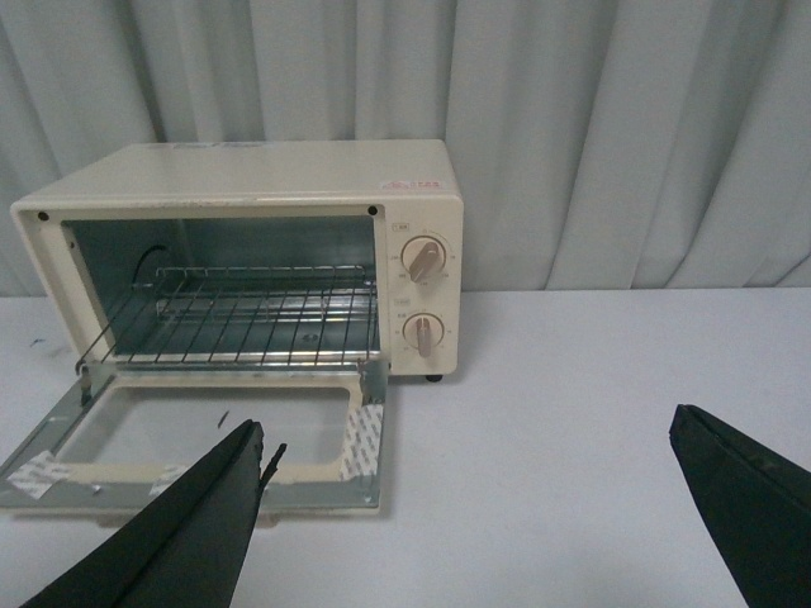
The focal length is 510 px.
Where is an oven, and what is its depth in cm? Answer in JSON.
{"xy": [232, 284], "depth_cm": 57.7}
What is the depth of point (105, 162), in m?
0.493
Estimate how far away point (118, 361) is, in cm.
45.9
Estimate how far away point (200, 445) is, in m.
0.429
